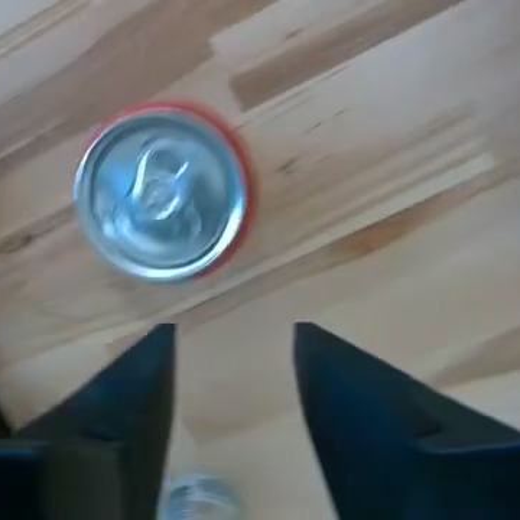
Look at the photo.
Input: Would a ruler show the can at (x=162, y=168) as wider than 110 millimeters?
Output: No.
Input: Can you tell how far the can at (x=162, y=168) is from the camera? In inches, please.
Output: It's 6 inches away.
